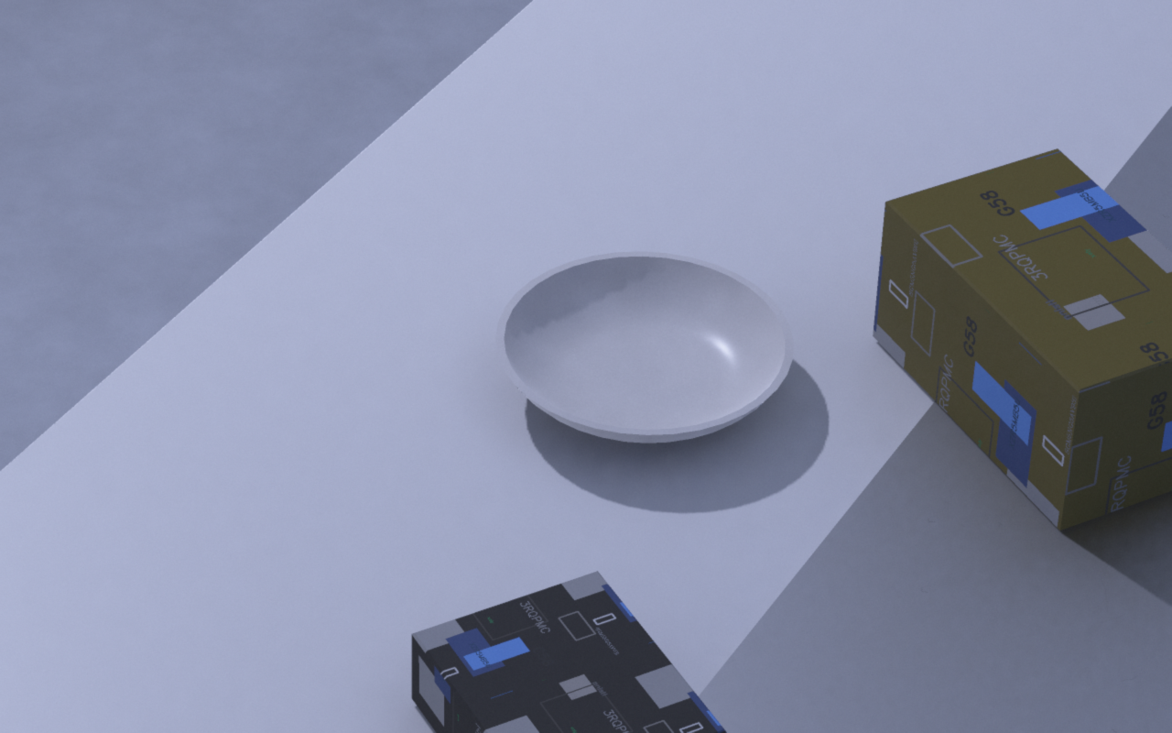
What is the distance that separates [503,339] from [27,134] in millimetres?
1420

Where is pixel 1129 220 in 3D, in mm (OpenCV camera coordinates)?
(190, -51, 1302)

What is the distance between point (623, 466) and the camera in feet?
4.22

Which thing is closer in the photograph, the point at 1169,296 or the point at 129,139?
the point at 1169,296

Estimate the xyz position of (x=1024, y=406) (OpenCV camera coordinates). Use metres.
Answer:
(0.148, 0.013, 1.262)

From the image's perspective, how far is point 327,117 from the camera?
8.843ft

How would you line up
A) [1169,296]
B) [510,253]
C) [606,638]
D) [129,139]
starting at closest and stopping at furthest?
[606,638]
[1169,296]
[510,253]
[129,139]

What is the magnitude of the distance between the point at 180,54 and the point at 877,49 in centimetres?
132.9

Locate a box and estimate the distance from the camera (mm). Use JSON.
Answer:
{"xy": [1037, 330], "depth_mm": 1252}

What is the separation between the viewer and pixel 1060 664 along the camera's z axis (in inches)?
47.74

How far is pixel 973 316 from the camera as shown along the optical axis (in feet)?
4.18

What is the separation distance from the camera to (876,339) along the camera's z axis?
1.34 m

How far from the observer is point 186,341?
1336 millimetres

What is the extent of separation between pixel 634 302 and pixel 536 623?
0.660 ft

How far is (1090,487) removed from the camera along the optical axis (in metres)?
1.26

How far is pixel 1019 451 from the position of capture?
127.3 cm

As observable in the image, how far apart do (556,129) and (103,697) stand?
0.35 m

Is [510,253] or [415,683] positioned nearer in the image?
[415,683]
